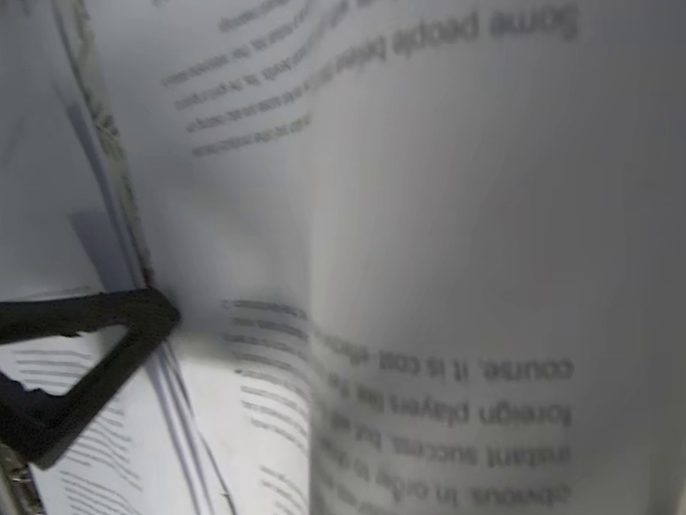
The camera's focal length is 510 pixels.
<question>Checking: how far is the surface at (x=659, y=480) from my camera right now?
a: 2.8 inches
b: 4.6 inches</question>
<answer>a</answer>
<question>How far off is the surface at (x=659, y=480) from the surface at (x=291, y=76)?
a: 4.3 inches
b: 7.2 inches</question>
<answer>a</answer>
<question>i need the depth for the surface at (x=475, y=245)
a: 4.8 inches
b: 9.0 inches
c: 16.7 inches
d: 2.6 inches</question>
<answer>d</answer>
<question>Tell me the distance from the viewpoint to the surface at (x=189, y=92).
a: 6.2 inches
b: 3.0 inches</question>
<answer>a</answer>
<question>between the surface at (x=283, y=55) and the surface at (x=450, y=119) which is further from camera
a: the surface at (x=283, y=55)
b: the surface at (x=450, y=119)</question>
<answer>a</answer>
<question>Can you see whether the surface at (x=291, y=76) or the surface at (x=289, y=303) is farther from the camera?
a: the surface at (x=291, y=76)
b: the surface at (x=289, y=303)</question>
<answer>b</answer>
